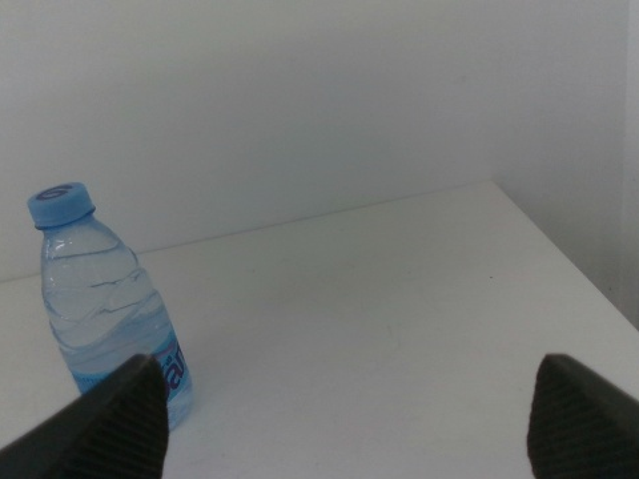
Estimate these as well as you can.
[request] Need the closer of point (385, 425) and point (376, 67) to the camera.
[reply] point (385, 425)
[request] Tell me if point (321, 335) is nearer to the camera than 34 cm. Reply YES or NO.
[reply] NO
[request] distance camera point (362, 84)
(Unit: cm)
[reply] 58.6 cm
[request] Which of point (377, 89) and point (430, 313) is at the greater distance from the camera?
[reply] point (377, 89)
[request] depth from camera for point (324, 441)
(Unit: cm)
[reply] 34.3 cm
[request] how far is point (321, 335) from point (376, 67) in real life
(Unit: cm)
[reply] 28.0 cm
